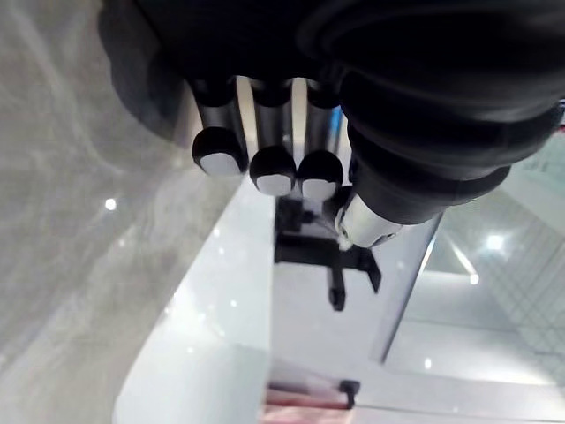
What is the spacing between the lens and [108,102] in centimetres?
7.1

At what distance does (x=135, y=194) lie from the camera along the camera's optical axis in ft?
0.329

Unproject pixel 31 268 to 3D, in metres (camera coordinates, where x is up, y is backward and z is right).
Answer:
(-0.013, -0.074, -0.073)

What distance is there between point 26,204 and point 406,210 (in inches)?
3.93

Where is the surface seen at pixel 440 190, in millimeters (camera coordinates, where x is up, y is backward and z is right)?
(7, -61, 35)

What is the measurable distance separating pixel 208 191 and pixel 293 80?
7.8 cm

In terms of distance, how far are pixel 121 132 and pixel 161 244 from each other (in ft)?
0.187

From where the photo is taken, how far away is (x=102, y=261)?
0.096 m

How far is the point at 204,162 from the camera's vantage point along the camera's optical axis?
0.092 metres

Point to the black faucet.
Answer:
[326,255]

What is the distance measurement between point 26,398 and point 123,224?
6.2cm

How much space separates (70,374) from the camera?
0.308 feet

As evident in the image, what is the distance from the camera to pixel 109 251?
0.320 ft

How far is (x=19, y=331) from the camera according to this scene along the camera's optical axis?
0.247 ft

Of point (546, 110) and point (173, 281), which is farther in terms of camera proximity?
point (173, 281)

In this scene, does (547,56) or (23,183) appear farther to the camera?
(23,183)

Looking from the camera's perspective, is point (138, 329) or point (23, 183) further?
point (138, 329)

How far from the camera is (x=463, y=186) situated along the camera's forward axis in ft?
0.199
